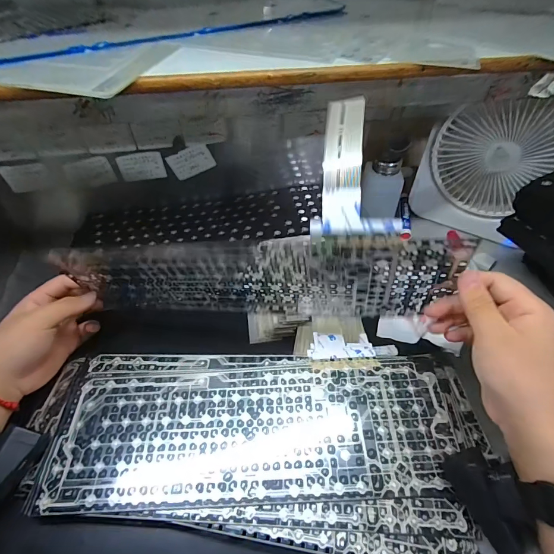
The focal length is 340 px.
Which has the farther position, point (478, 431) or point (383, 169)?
point (383, 169)

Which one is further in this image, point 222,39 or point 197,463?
point 222,39

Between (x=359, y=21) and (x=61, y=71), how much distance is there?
30.2cm

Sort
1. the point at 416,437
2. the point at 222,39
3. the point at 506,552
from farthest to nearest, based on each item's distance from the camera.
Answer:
the point at 222,39 → the point at 416,437 → the point at 506,552

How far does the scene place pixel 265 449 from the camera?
11.84 inches

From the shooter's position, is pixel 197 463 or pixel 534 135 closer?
pixel 197 463

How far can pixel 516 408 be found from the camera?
0.786ft

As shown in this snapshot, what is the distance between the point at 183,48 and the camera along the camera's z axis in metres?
0.33

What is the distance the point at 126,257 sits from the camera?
31.0 centimetres

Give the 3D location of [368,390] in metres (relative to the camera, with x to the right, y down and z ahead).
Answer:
(0.091, 0.113, 0.331)

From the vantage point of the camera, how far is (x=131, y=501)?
0.28 metres

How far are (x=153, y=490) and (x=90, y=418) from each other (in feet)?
0.33

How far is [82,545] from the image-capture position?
273mm

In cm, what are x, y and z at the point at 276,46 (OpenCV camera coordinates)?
(0.0, -21.7, 32.6)

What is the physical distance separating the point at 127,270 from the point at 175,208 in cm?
23.6

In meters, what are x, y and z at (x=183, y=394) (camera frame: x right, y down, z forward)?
(-0.094, 0.119, 0.336)

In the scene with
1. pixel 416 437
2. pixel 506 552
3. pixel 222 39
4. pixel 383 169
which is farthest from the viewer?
pixel 383 169

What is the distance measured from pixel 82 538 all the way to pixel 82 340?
7.96 inches

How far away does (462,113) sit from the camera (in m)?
0.43

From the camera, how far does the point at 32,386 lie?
339mm

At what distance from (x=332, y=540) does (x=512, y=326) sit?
0.22m

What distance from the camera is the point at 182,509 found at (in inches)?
10.71

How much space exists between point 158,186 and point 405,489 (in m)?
0.52
